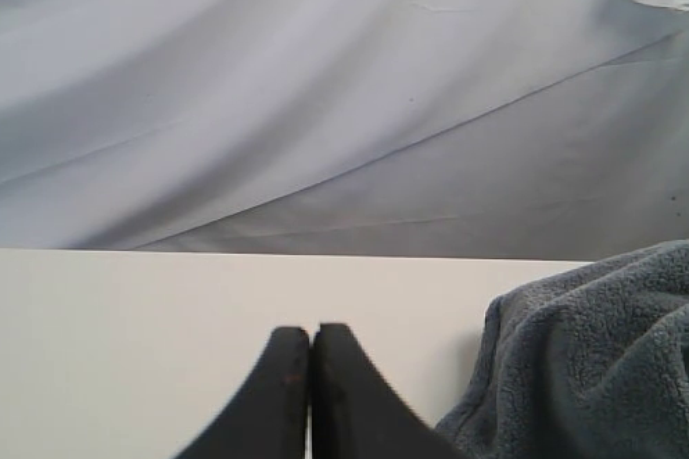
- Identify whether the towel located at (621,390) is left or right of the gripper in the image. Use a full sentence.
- With respect to the fingers, the towel located at (621,390) is located on the right.
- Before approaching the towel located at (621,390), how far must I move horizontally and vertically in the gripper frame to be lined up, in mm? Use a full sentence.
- The alignment correction needed for the towel located at (621,390) in the gripper's own frame is 98 mm to the right and 55 mm down.
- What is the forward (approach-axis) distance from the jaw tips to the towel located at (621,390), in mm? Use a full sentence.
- Measured along the approach axis, the fingertips are short of the towel located at (621,390) by 83 mm.
